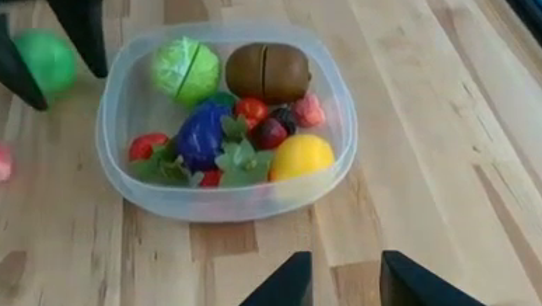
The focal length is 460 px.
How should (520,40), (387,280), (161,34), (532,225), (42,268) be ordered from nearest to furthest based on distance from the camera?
(387,280) → (42,268) → (532,225) → (161,34) → (520,40)

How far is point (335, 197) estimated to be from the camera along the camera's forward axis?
1.088ft

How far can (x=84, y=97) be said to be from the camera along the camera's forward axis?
388mm

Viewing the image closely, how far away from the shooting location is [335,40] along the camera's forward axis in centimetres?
45.4

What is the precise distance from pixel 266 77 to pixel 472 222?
0.186 m

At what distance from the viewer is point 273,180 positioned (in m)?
0.292

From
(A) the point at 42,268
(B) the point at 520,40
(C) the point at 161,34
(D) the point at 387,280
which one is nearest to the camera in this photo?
(D) the point at 387,280

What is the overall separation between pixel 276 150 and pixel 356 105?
4.79 inches

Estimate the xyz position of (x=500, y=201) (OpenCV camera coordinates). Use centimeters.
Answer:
(17.6, 3.7, 33.2)

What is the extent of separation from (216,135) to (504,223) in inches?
8.58

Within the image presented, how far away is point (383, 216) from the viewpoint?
12.64 inches

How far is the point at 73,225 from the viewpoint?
1.019 ft

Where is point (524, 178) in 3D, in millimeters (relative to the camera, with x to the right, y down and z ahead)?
(203, 20, 347)

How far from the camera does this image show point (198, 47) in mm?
355

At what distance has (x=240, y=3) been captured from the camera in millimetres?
484

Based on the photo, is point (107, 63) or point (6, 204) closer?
point (6, 204)

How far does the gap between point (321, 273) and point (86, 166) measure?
0.188 m

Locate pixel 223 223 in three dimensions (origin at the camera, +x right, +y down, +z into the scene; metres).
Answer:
(-0.032, 0.049, 0.314)

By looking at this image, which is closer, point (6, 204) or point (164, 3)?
point (6, 204)

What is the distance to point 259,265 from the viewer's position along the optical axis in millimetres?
294

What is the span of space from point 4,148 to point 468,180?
345 mm

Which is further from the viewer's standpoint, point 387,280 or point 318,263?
point 318,263

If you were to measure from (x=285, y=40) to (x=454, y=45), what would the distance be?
0.645 feet
